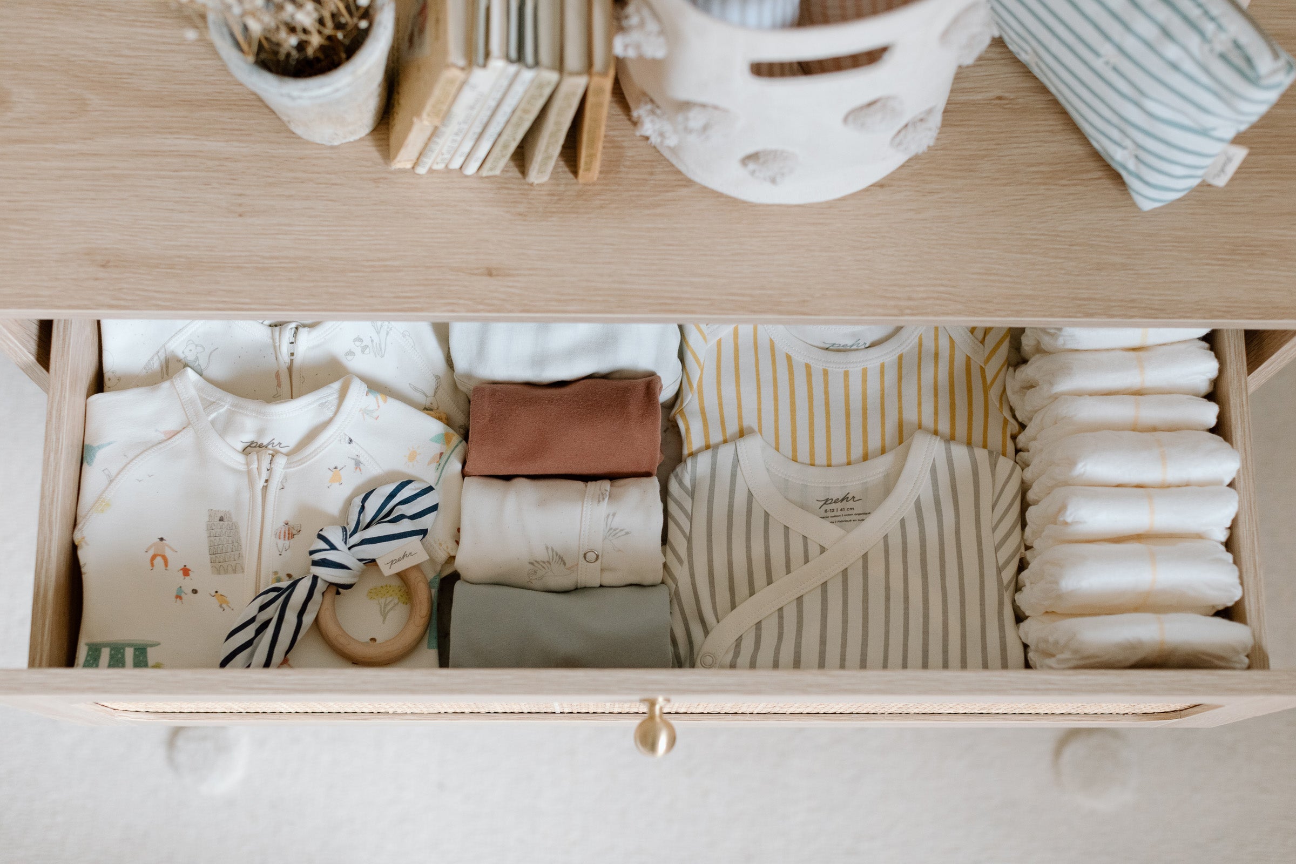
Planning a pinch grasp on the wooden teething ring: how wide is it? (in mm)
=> 72 millimetres
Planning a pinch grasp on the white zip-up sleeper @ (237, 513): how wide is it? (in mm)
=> 267 millimetres
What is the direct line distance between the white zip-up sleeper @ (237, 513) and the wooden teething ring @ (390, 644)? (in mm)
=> 137 millimetres
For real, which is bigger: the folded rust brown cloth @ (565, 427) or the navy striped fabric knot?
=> The navy striped fabric knot
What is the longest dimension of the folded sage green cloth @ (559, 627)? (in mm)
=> 144 millimetres
